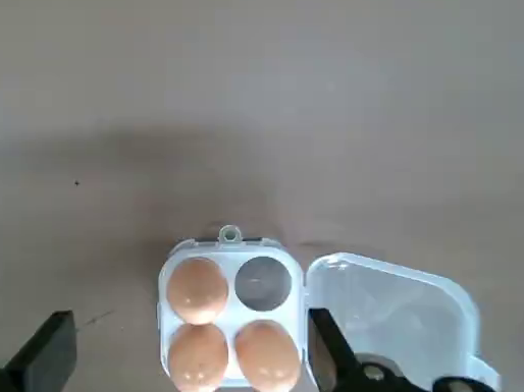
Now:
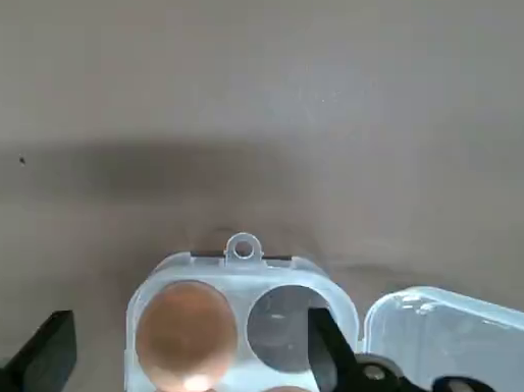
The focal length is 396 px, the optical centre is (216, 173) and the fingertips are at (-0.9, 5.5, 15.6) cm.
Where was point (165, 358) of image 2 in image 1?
[185, 305]
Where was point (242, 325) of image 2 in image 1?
[231, 283]
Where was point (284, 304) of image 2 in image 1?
[257, 269]
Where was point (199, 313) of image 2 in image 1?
[204, 277]
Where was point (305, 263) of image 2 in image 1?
[269, 241]
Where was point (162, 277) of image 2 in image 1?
[178, 256]
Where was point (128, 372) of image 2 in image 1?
[161, 315]
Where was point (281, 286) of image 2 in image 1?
[255, 257]
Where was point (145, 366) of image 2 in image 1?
[174, 308]
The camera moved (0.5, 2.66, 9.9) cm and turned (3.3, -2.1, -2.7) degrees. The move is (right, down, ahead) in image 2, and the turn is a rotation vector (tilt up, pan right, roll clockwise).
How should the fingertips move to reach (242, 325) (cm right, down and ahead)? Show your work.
In image 1: (231, 283)
Lens distortion: small
With the camera's turn undone = (231, 283) rotated by (-3.3, 2.1, 2.7) degrees = (240, 309)
Parallax in y = 309 - 325 = -16 px
Pixels from centre = 309 - 173 = 136 px
Depth = (focal length * move down - pixels from centre * move ahead) / parallax = (396 * 2.66 - 136 * 9.9) / (-16) = (1053.36 - 1346.4) / (-16) = -293.04 / (-16) = 18.3 cm
Right of the camera = (x - centre x) * depth / focal length = (242 - 216) * 18.3 / 396 = 1.2 cm
Down from the camera = (y - centre y) * depth / focal length = (325 - 173) * 18.3 / 396 = 7.0 cm
Offset = (right, down, depth) - fingertips = (1.2, 7.0, 18.3) - (-0.9, 5.5, 15.6) = (2.1, 1.5, 2.7) cm
Between the fingers? no
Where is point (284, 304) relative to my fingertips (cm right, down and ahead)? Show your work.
In image 1: (257, 269)
Lens distortion: small
With the camera's turn undone = (257, 269) rotated by (-3.3, 2.1, 2.7) degrees = (267, 296)
Parallax in x = 267 - 284 = -17 px
Pixels from centre = 267 - 216 = 51 px
Depth = (focal length * move right - pixels from centre * move ahead) / parallax = (396 * 0.5 - 51 * 9.9) / (-17) = (198 - 504.9) / (-17) = -306.9 / (-17) = 18.1 cm
Right of the camera = (x - centre x) * depth / focal length = (284 - 216) * 18.1 / 396 = 3.1 cm
Down from the camera = (y - centre y) * depth / focal length = (304 - 173) * 18.1 / 396 = 6.0 cm
Offset = (right, down, depth) - fingertips = (3.1, 6.0, 18.1) - (-0.9, 5.5, 15.6) = (4.0, 0.5, 2.5) cm
Between the fingers? no
